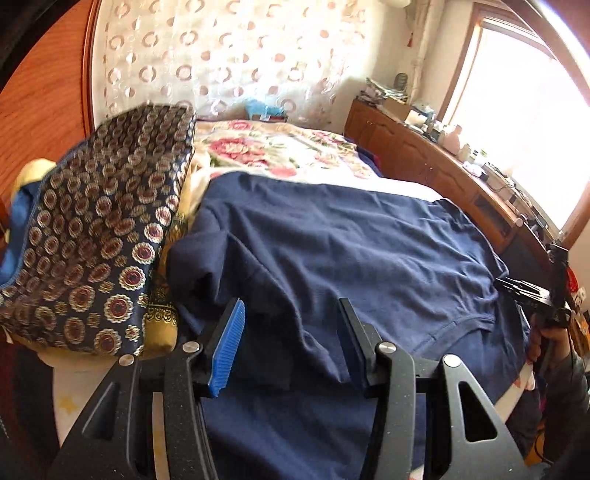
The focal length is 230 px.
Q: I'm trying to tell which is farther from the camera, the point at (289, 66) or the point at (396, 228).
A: The point at (289, 66).
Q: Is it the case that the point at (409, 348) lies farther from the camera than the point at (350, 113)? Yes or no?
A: No.
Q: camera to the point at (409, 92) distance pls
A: 1529 millimeters.
